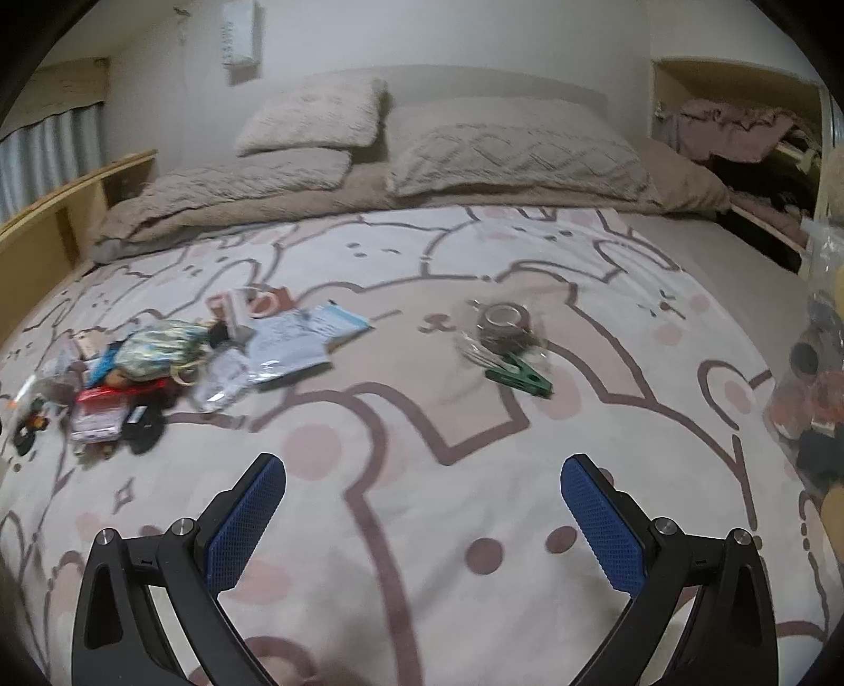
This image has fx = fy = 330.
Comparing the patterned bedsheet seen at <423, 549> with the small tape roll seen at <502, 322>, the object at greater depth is the small tape roll.
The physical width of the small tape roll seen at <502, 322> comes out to 4 cm.
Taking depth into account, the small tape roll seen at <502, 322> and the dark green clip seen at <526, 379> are 6 cm apart.
